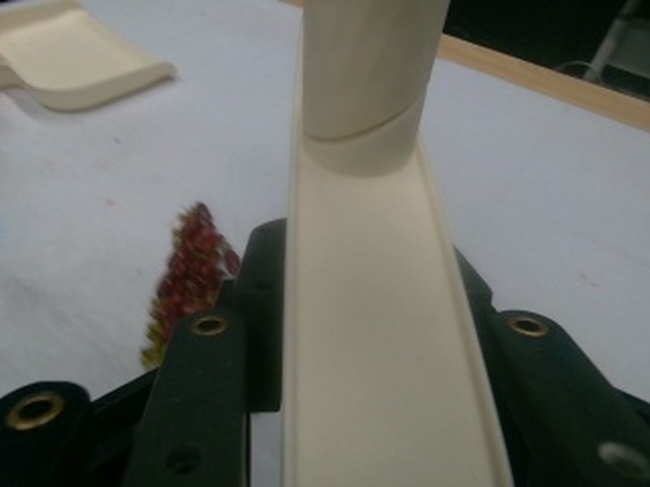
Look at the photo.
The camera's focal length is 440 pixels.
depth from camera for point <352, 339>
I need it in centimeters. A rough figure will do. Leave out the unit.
7
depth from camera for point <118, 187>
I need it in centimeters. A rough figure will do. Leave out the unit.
26
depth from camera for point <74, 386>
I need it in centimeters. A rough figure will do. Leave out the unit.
6
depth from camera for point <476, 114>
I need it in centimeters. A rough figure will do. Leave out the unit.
35
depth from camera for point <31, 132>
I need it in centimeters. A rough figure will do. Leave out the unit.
30
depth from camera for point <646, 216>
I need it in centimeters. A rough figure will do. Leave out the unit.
28
